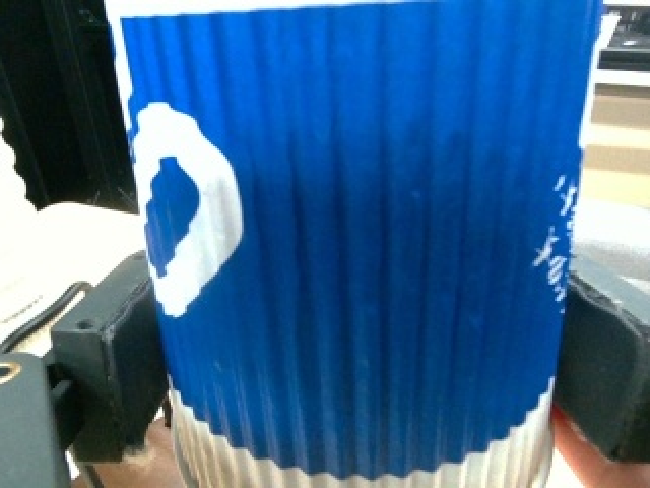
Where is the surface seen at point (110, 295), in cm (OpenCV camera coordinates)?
(-3.6, 0.9, 7.3)

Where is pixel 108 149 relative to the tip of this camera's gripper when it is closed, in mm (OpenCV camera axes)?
(-669, -296, 1220)

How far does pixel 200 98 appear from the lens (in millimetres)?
45

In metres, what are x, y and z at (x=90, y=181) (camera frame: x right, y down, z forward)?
(-0.749, -0.198, 1.386)

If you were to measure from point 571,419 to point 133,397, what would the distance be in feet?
0.250

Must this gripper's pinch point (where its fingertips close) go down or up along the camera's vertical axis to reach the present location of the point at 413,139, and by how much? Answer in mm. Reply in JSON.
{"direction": "up", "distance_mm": 17}

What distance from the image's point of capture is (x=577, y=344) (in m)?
0.077

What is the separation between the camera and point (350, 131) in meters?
0.044

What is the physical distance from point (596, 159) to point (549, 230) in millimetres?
1534

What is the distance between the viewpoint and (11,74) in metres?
1.080

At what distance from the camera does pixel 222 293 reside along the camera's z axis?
53 mm

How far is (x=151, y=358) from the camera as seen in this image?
0.076 metres

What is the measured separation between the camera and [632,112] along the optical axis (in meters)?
1.258

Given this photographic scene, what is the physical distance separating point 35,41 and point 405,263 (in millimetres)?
1402

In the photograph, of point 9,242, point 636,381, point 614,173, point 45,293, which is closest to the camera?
point 636,381

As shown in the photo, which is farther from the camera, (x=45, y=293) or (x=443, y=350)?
(x=45, y=293)

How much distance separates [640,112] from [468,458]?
5.008 feet

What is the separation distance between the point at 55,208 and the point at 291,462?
639 mm

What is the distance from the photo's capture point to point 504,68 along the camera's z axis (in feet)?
0.141

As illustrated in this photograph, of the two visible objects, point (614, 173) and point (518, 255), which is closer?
point (518, 255)

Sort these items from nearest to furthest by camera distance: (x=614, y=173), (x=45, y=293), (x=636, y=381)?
1. (x=636, y=381)
2. (x=45, y=293)
3. (x=614, y=173)

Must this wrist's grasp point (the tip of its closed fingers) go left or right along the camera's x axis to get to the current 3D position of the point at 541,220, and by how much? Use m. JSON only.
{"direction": "right", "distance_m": 0.019}

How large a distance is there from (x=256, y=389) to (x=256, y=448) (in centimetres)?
1.0

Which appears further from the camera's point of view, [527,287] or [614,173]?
[614,173]

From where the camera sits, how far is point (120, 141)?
4.383ft

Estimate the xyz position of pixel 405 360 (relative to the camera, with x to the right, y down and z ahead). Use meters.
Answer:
(0.010, 0.014, 0.054)

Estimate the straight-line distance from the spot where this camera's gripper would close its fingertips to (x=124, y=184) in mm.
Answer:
1452
